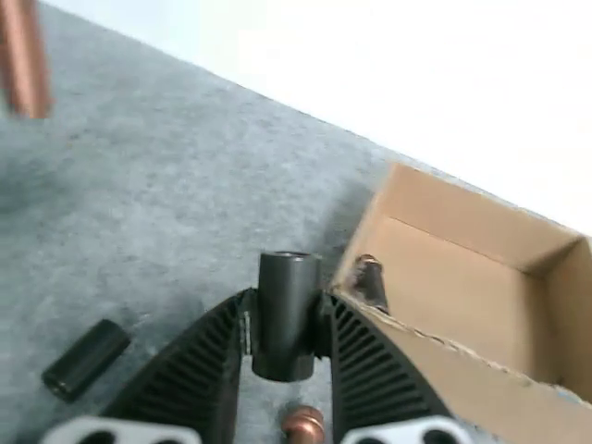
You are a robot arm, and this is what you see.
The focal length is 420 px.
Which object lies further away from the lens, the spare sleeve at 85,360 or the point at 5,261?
the point at 5,261
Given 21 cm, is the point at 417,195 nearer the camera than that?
nope
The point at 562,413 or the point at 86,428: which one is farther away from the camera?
the point at 562,413
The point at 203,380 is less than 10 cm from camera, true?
yep
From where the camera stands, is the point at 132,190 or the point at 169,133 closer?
the point at 132,190
